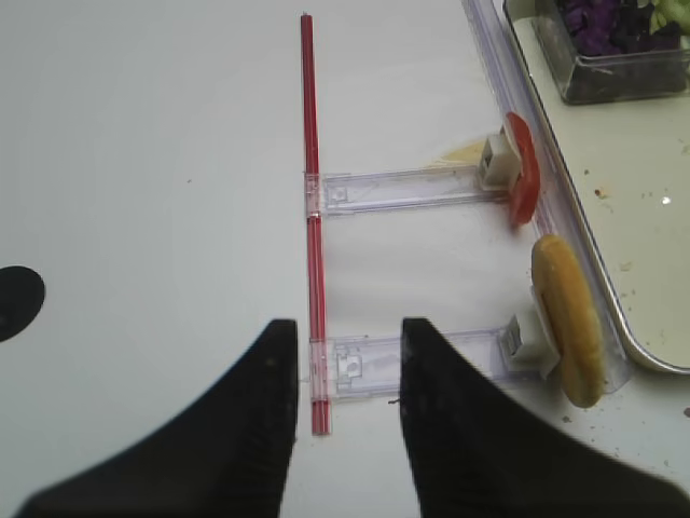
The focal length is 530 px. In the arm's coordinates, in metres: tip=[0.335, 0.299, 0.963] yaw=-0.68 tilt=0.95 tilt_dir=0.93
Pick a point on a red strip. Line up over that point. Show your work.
Red strip: at (313, 220)
Spot straight below the gripper: (365, 485)
Offset right in the picture: about -0.034 m
Offset up in the picture: about 0.180 m
Picture right, in the arm's axes = (cos(yaw), sin(yaw)) = (cos(-0.68), sin(-0.68)) = (0.778, -0.629)
Picture up, in the arm's axes = (-sin(yaw), cos(yaw)) = (0.629, 0.778)
Move = offset right * picture right + offset up * picture up = -0.034 * (0.778, -0.629) + 0.180 * (0.629, 0.778) = (0.087, 0.161) m
Goal = tip + move = (0.335, 0.299) + (0.087, 0.161) = (0.422, 0.460) m
Distance to move = sqrt(0.087^2 + 0.161^2) = 0.183 m
Lined up already (within 0.02 m)? 0.183 >= 0.02, so no
